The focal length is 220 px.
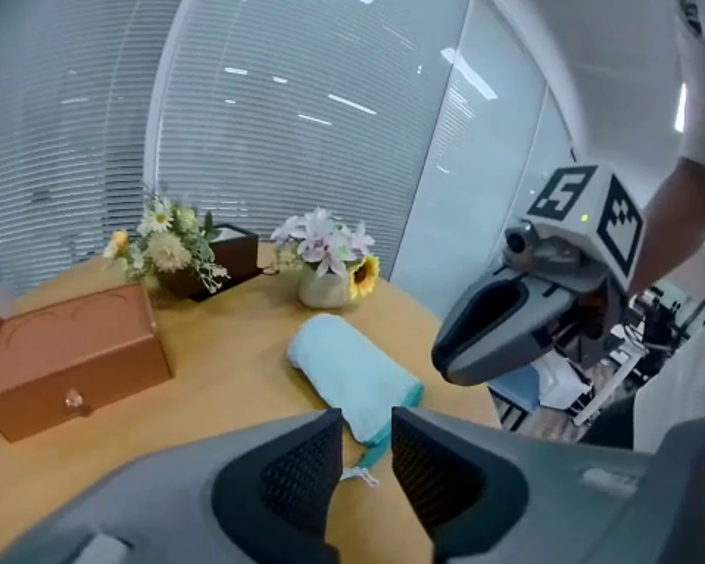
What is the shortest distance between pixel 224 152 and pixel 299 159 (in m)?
0.270

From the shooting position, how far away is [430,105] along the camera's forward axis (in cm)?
90.5

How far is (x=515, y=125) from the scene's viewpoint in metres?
1.210

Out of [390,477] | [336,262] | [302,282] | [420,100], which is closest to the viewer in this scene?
[390,477]

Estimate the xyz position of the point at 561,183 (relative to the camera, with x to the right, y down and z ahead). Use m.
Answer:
(0.162, -0.083, 0.126)

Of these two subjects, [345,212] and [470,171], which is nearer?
[345,212]

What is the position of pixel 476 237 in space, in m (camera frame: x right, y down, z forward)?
(0.931, -0.351, 1.531)

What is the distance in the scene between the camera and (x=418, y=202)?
114.6cm

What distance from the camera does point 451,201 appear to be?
49.19 inches

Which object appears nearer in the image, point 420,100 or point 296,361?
point 296,361

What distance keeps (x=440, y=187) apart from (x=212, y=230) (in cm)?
116.8

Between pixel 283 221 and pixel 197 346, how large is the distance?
675mm

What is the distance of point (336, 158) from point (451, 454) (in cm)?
98.2

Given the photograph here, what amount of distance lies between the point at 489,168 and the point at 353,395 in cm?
166.1

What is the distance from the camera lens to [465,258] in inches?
62.37

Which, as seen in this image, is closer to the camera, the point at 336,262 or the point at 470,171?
the point at 336,262

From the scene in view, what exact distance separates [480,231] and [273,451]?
1.838m

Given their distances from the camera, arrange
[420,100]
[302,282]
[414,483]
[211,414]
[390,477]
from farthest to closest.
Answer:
[420,100], [302,282], [211,414], [390,477], [414,483]

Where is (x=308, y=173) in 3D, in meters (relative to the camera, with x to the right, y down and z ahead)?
(-0.177, -0.429, 0.836)

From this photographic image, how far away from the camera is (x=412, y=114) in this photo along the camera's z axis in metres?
0.894

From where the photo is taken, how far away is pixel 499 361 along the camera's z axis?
126mm

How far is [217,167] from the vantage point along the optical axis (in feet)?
2.214

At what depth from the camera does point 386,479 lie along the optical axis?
18.0 cm
